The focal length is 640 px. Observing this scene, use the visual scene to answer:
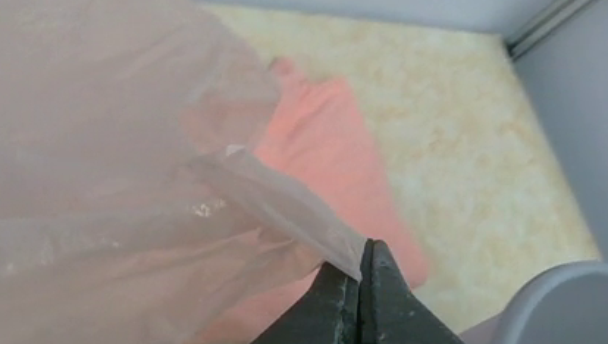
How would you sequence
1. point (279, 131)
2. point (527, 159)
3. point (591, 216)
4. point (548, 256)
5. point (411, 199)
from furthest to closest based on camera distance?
point (591, 216)
point (527, 159)
point (548, 256)
point (411, 199)
point (279, 131)

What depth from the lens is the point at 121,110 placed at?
51.8cm

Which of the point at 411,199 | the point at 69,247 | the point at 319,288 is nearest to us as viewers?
the point at 319,288

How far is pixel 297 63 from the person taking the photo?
682mm

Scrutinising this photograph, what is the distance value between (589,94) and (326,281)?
2.902ft

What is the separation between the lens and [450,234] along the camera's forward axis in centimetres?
68.6

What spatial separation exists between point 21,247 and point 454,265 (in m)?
0.423

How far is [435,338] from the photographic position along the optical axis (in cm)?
9.3

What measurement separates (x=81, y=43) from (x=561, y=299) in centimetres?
40.9

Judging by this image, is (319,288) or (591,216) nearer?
(319,288)

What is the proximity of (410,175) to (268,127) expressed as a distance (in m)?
0.186

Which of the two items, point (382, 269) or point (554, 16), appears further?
point (554, 16)

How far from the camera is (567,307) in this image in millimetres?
345

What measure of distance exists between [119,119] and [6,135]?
0.266 ft

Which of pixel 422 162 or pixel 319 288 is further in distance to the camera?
pixel 422 162

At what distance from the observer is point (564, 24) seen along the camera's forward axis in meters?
0.914

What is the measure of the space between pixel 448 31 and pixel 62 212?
0.597m

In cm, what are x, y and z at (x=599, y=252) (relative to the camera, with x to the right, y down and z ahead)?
(40.4, 10.9, 83.1)

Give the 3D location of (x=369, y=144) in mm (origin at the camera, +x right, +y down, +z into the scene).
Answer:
(70, -28, 662)

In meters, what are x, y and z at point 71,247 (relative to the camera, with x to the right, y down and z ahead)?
(-0.151, 0.050, 0.429)

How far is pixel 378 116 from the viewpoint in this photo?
28.01 inches

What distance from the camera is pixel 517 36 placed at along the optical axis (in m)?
0.958

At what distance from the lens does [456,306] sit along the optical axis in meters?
0.642
